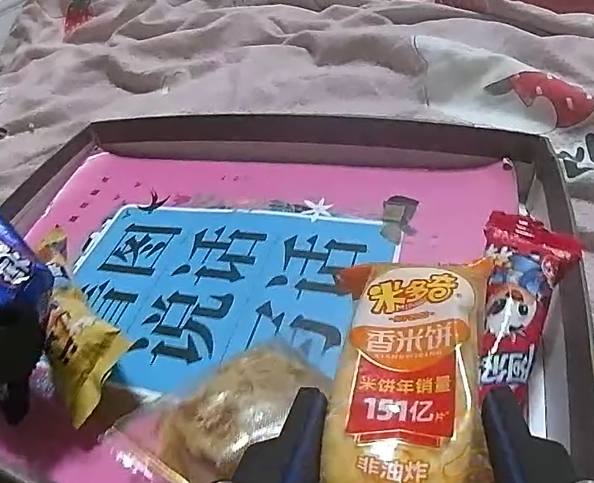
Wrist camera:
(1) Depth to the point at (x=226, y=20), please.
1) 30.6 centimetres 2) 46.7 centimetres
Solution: 2) 46.7 centimetres
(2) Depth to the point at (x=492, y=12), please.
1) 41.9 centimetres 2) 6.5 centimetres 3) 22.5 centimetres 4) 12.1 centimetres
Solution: 1) 41.9 centimetres
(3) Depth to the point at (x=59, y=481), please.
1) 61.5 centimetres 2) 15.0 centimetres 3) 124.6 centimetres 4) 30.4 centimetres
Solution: 2) 15.0 centimetres
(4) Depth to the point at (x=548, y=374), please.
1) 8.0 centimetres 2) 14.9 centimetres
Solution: 2) 14.9 centimetres
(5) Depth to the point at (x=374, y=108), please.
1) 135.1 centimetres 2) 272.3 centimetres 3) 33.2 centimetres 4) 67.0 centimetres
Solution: 3) 33.2 centimetres
